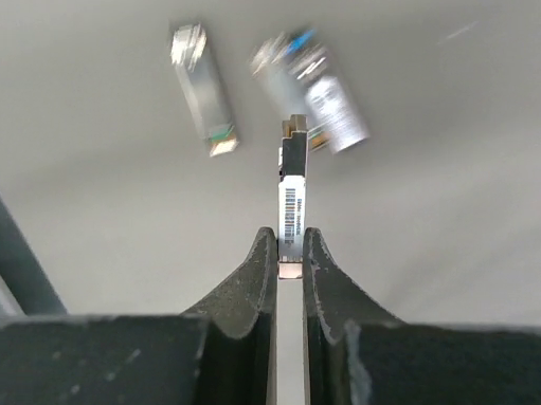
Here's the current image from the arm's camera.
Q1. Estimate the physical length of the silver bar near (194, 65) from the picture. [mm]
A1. 59 mm

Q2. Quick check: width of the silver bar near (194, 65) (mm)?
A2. 18 mm

